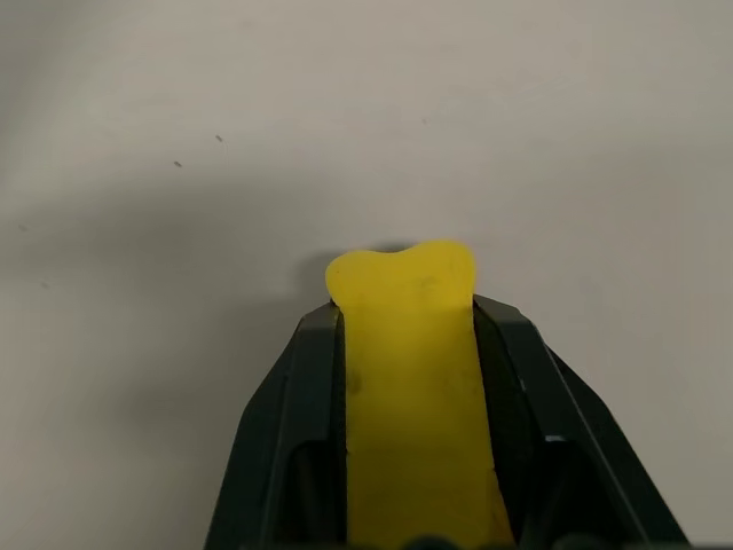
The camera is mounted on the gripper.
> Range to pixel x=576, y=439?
approx. 61 millimeters
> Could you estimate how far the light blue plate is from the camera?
not in this picture
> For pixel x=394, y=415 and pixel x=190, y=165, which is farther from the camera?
pixel x=190, y=165
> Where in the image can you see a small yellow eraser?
x=400, y=281
